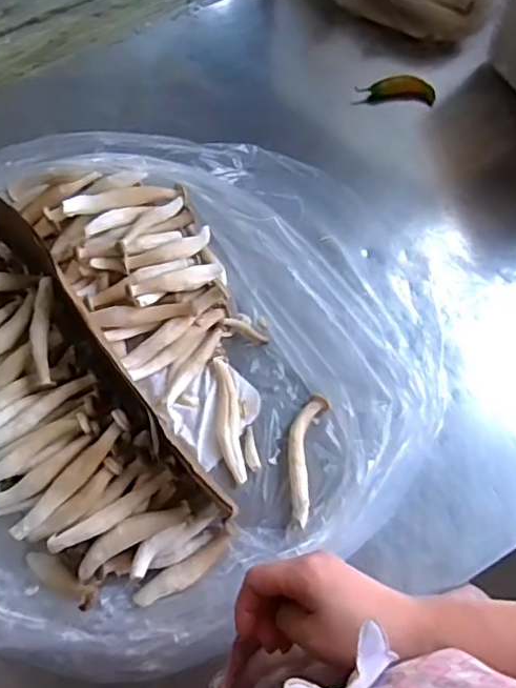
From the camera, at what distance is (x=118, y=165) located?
0.604 metres

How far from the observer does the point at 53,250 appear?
24.41 inches

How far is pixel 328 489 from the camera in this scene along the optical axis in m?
0.596

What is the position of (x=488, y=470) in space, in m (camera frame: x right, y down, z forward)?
(0.220, 0.121, 0.613)

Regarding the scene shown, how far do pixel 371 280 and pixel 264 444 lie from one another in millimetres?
214

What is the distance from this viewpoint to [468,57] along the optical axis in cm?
78.7

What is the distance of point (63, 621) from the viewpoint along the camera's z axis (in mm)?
522

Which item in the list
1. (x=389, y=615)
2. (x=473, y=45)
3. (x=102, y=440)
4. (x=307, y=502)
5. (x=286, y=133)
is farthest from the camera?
(x=286, y=133)

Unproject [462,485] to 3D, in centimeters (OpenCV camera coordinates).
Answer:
(19.5, 13.4, 60.9)

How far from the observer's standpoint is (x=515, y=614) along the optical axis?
1.279 feet

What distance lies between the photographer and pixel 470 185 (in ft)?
2.354

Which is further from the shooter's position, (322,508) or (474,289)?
(474,289)

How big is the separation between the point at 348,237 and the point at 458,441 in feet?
0.802

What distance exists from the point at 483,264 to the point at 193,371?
0.334 metres

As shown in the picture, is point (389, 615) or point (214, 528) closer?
point (389, 615)

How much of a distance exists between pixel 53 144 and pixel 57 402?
290 millimetres

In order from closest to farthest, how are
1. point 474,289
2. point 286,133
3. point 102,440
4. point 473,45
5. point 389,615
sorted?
point 389,615 < point 102,440 < point 474,289 < point 473,45 < point 286,133

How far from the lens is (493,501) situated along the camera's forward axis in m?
0.606

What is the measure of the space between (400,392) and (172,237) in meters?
0.272

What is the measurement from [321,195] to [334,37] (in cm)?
26.7

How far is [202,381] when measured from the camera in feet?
2.061

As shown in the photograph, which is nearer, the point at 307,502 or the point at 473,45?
the point at 307,502

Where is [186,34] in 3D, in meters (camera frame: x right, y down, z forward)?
(-0.088, -0.380, 0.758)
